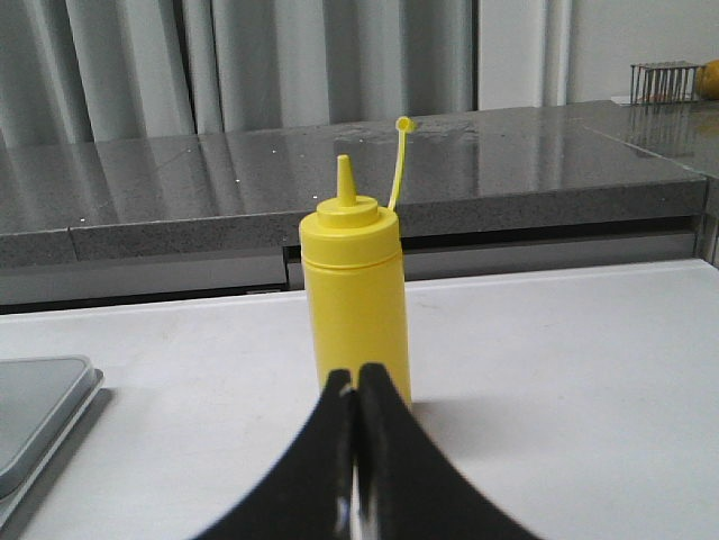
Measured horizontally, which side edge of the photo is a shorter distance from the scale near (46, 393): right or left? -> left
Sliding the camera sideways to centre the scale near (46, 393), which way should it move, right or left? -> left
